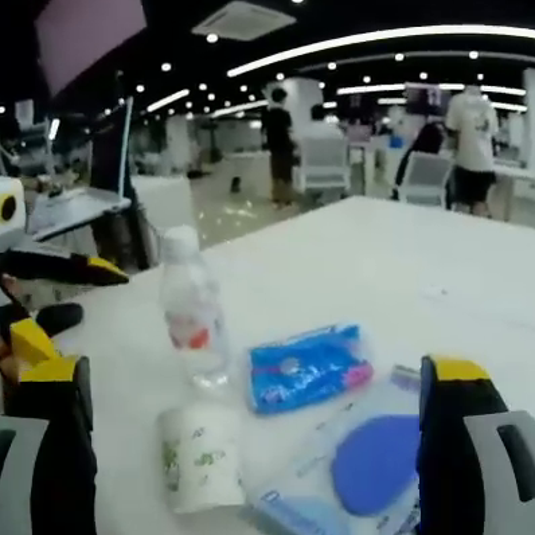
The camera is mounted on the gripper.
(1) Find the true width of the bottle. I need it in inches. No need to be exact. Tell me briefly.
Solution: roughly 2 in
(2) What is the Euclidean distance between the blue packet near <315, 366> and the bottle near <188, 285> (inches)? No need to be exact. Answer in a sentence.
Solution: They're about 6 in apart.
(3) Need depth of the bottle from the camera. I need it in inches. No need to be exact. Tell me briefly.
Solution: About 9 in from the camera.
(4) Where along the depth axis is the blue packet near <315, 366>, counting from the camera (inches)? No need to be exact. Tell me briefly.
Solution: Looks like 11 in.
